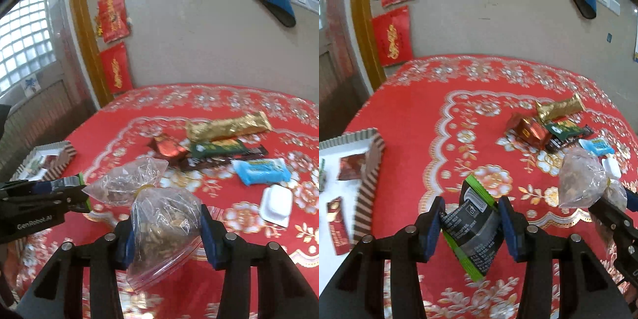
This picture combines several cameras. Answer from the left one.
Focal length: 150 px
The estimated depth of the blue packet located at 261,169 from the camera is 167 millimeters.
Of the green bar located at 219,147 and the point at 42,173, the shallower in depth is the green bar located at 219,147.
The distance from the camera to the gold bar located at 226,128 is 248 millimeters.
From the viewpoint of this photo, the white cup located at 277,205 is 130 millimeters away.
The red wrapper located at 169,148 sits 229 millimeters from the camera.
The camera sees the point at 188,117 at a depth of 344 millimeters.
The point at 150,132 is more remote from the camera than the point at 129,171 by 193 millimeters.
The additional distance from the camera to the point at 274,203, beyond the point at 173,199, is 25 millimeters.
